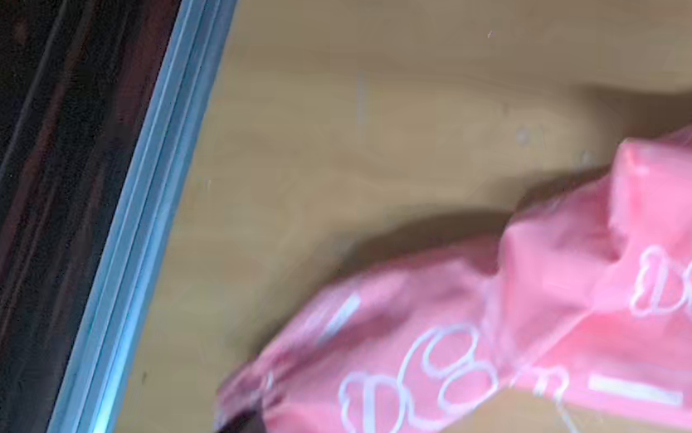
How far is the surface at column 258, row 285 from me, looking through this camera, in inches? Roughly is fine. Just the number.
14

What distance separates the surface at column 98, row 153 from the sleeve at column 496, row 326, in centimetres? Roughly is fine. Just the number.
29

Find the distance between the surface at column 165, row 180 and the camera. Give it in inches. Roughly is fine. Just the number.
15

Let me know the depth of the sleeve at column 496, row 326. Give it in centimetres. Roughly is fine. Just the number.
28

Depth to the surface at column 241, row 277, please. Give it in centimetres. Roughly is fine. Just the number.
36

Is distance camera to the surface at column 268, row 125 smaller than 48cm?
yes

